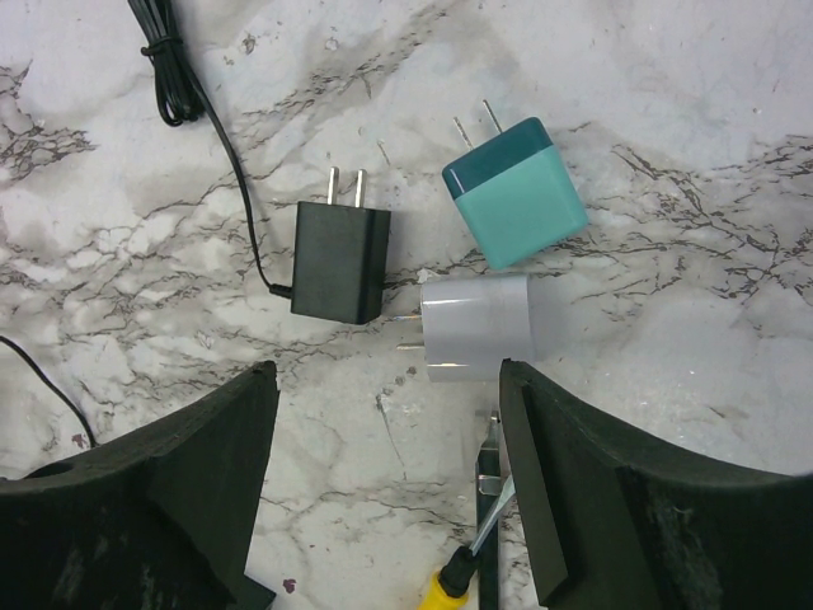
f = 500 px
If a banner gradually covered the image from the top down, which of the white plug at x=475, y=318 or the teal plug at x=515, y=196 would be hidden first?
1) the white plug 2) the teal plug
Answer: 2
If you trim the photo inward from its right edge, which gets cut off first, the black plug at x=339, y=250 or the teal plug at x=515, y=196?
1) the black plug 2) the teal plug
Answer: 2
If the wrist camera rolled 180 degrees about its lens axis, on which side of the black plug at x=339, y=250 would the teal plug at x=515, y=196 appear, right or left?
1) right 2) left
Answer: 2
